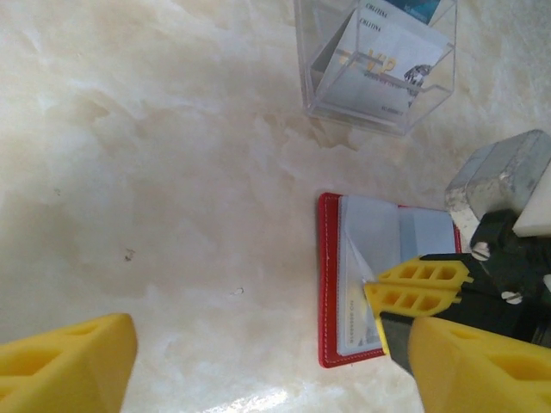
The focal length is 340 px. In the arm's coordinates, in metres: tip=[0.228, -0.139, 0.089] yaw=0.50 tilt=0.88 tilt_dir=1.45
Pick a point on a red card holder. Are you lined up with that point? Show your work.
Red card holder: pixel (329, 284)
Going straight down, the gripper lands at: (175, 313)
Offset right in the picture: about 0.090 m
Offset up in the picture: about 0.014 m
Picture right, in the arm's axes = (cos(yaw), sin(yaw)) = (cos(0.50), sin(0.50)) = (0.878, 0.479)
Picture up, in the arm's axes = (-sin(yaw), cos(yaw)) = (-0.479, 0.878)
Move = offset right * picture right + offset up * picture up = 0.090 * (0.878, 0.479) + 0.014 * (-0.479, 0.878) = (0.072, 0.055) m
Goal = tip + move = (0.228, -0.139) + (0.072, 0.055) = (0.300, -0.084) m
Distance to move = sqrt(0.072^2 + 0.055^2) = 0.091 m
Lined up (within 0.02 m)? 0.091 >= 0.02, so no
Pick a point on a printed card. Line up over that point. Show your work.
Printed card: pixel (355, 317)
Going straight down, the gripper lands at: (175, 313)
Offset right in the picture: about 0.109 m
Offset up in the picture: about -0.006 m
Picture right, in the arm's axes = (cos(yaw), sin(yaw)) = (cos(0.50), sin(0.50)) = (0.878, 0.479)
Picture up, in the arm's axes = (-sin(yaw), cos(yaw)) = (-0.479, 0.878)
Move = offset right * picture right + offset up * picture up = 0.109 * (0.878, 0.479) + (-0.006) * (-0.479, 0.878) = (0.099, 0.047) m
Goal = tip + move = (0.228, -0.139) + (0.099, 0.047) = (0.327, -0.092) m
Distance to move = sqrt(0.099^2 + 0.047^2) = 0.110 m
Lined up to begin with (within 0.02 m)? 0.110 >= 0.02, so no
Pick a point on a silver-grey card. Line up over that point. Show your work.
Silver-grey card: pixel (379, 64)
Going straight down, the gripper lands at: (175, 313)
Offset right in the picture: about 0.111 m
Offset up in the picture: about 0.153 m
Picture right, in the arm's axes = (cos(yaw), sin(yaw)) = (cos(0.50), sin(0.50)) = (0.878, 0.479)
Picture up, in the arm's axes = (-sin(yaw), cos(yaw)) = (-0.479, 0.878)
Move = offset right * picture right + offset up * picture up = 0.111 * (0.878, 0.479) + 0.153 * (-0.479, 0.878) = (0.024, 0.188) m
Goal = tip + move = (0.228, -0.139) + (0.024, 0.188) = (0.252, 0.049) m
Distance to move = sqrt(0.024^2 + 0.188^2) = 0.190 m
Lined up to begin with (within 0.02 m)? 0.190 >= 0.02, so no
